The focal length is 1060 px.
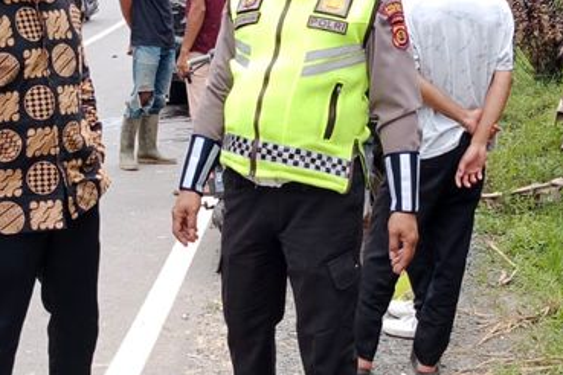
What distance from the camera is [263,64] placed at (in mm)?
3336

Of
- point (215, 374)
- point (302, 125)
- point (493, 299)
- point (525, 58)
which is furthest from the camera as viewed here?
point (525, 58)

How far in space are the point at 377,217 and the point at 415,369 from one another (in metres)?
0.74

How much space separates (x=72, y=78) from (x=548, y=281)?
2956 mm

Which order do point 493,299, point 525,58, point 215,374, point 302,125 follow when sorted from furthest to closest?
point 525,58 > point 493,299 > point 215,374 > point 302,125

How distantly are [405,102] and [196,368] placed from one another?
6.20 ft

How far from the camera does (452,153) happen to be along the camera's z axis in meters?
4.37

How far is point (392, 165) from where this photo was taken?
135 inches

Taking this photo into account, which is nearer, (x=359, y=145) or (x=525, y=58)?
(x=359, y=145)

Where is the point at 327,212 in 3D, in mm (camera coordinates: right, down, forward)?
(146, 81, 3397)

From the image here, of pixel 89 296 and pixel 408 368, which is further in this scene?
pixel 408 368

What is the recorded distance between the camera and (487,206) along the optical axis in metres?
7.00

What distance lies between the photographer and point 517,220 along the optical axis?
662 cm

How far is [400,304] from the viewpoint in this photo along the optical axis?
17.7ft

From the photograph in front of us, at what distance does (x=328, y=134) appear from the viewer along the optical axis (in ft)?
10.9

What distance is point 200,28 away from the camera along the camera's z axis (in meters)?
8.02

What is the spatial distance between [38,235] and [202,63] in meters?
3.87

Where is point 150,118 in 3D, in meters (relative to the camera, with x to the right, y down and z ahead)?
(-1.04, -0.55, 8.44)

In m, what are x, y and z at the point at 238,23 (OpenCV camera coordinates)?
(-0.14, -0.52, 3.43)

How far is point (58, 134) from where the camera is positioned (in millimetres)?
3624

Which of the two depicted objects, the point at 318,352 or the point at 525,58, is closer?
the point at 318,352

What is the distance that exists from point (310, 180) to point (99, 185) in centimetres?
85

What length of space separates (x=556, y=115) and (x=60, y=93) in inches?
214
